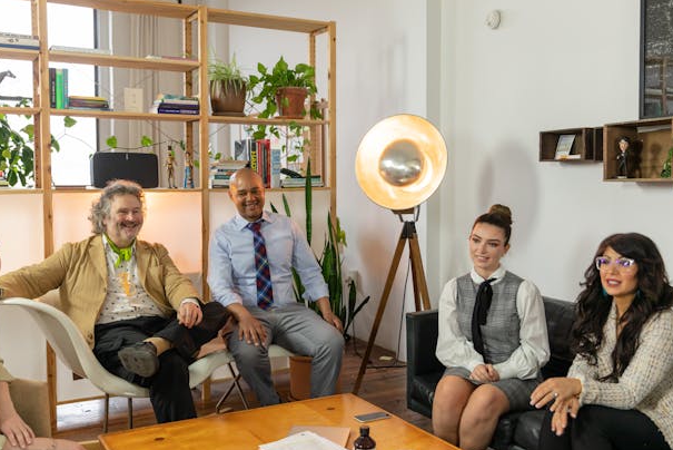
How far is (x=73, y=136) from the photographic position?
7625mm

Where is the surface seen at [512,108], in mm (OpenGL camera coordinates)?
(1005, 665, -4235)

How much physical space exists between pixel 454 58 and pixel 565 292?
5.44ft

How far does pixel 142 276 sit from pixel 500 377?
1.70 meters

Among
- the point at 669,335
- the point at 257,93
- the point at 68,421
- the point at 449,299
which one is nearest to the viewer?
the point at 669,335

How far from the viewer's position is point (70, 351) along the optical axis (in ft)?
10.5

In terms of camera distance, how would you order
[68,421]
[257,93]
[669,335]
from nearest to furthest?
[669,335], [68,421], [257,93]

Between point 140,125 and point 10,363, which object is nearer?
point 10,363

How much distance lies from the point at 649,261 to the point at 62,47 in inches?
117

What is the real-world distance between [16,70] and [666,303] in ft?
22.2

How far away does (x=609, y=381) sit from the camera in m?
2.62

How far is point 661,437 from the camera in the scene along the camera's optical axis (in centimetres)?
247

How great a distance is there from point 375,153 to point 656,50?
1484mm

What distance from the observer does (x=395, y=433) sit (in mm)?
2508

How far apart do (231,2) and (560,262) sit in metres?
5.13

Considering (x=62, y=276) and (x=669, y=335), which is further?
(x=62, y=276)

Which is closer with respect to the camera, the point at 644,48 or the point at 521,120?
the point at 644,48

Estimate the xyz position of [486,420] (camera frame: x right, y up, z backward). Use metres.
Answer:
(0.58, -0.75, -2.86)

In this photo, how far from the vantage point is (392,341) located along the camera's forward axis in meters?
5.24

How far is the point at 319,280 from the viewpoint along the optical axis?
4.06m

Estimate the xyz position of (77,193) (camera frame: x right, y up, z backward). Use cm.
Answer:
(-132, 16, -379)

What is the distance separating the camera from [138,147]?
7.63 m

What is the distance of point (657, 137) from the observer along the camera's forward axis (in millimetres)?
3394
